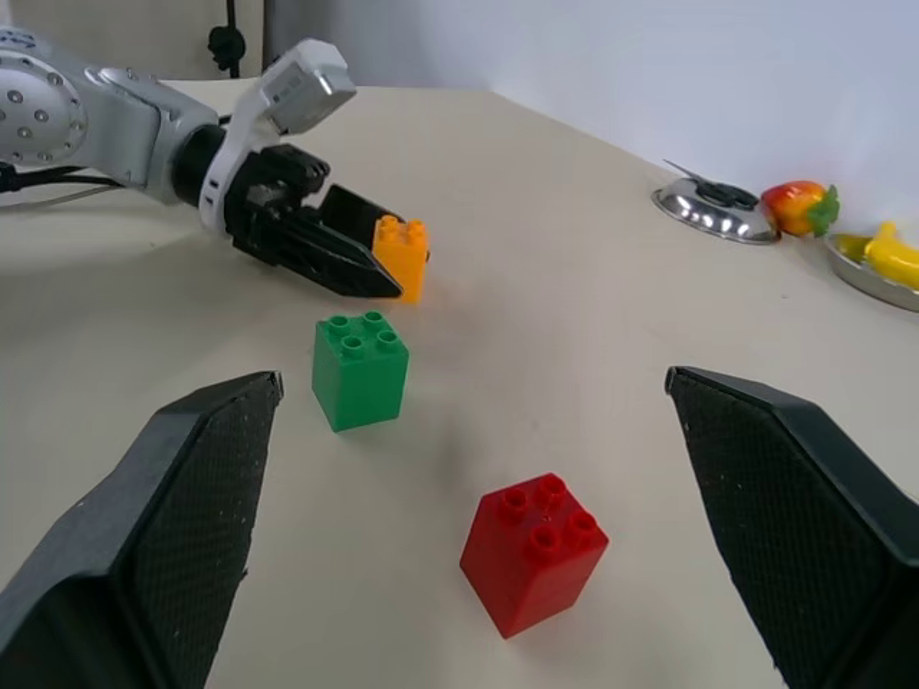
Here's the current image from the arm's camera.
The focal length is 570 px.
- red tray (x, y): Not in this picture
- the green cube est. width: 4.4 cm
